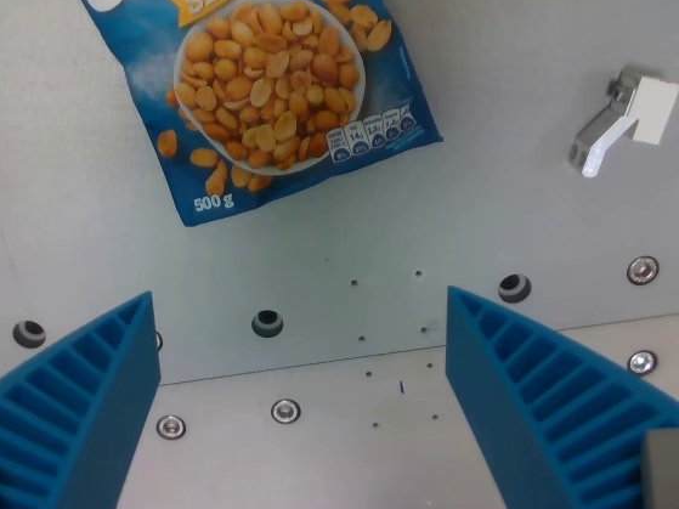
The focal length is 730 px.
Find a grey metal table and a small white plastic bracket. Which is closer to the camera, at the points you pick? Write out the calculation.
Grey metal table: pixel (303, 247), depth ≈ 44.4 cm
Small white plastic bracket: pixel (621, 119), depth ≈ 39.2 cm
Comparison: 39.2 < 44.4
Answer: small white plastic bracket
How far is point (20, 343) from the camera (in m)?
0.472
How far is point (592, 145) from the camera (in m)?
0.398
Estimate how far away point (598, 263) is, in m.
0.454
